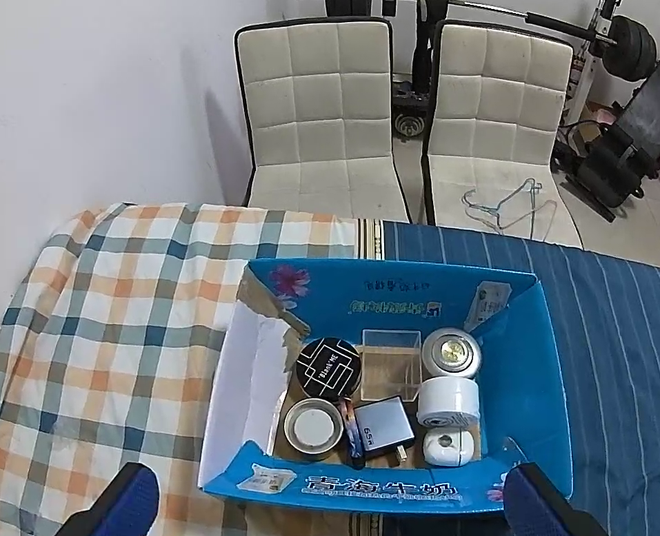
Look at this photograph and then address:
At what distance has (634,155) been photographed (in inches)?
55.25

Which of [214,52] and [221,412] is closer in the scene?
[221,412]

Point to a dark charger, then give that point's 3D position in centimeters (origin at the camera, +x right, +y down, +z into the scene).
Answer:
(381, 426), at (5.4, 16.3, 41.2)

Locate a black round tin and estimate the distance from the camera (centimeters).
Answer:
[327, 366], 45.4 centimeters

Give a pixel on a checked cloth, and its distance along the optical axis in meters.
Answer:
(105, 356), 0.501 meters

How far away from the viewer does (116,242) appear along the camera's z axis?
597 mm

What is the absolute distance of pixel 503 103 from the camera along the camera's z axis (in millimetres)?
1038

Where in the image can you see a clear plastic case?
(390, 364)

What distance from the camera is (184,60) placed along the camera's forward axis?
945mm

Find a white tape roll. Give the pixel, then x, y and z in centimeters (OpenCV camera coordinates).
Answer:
(448, 402), at (11.8, 13.1, 39.1)

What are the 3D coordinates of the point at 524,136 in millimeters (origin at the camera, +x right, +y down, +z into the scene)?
(555, -401, 1098)

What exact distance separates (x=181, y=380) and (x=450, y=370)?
318 mm

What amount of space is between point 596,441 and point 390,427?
26.7 centimetres

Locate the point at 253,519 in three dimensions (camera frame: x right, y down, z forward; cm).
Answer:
(-8.2, 26.1, 38.1)

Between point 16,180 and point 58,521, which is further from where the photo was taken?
point 16,180

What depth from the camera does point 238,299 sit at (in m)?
0.428

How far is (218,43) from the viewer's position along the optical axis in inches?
43.85

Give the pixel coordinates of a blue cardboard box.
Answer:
[540, 356]

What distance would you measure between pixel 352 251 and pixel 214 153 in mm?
834

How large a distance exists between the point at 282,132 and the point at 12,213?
76.0 centimetres

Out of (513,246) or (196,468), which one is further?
(513,246)

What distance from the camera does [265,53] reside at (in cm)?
96.4

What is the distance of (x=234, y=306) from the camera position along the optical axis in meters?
0.419
